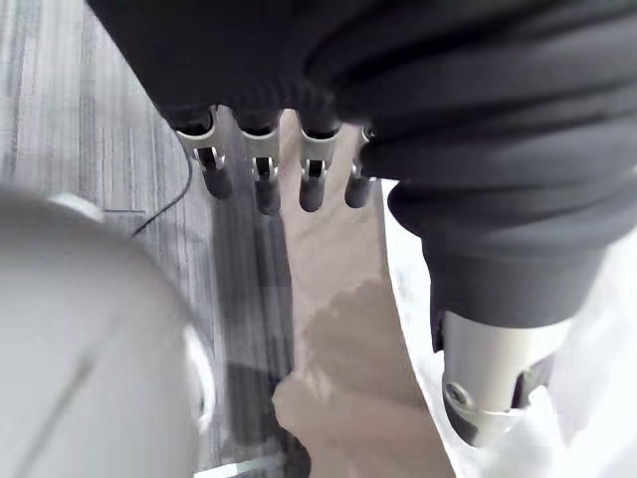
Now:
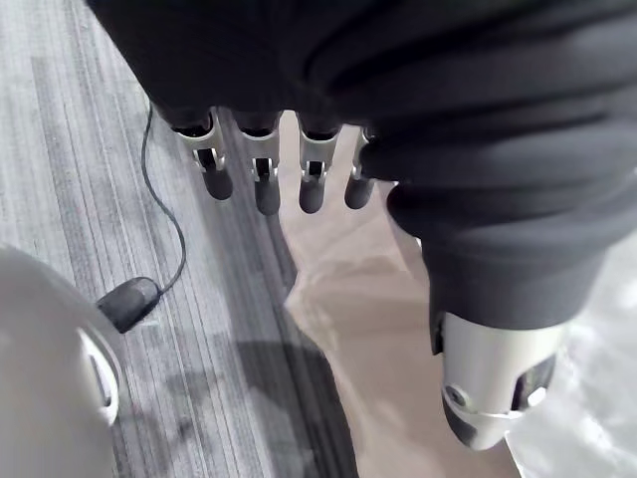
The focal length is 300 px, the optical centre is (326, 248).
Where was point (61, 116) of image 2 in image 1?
hidden
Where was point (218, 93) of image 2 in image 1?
on the gripper
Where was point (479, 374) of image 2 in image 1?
on the gripper
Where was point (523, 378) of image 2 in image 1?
on the gripper
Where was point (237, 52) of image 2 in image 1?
on the gripper
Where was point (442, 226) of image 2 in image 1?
on the gripper
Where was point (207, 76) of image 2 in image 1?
on the gripper
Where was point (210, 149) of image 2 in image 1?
on the gripper
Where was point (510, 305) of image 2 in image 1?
on the gripper
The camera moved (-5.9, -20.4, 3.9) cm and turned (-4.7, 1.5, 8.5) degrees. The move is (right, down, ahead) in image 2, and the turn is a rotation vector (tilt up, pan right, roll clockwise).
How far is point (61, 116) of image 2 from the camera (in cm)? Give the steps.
Same point in image 1: hidden, so can't triangulate
Estimated depth: about 55.2 cm
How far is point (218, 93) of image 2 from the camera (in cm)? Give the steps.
Same point in image 1: it moves with the camera, so can't triangulate
Estimated depth: about 8.1 cm
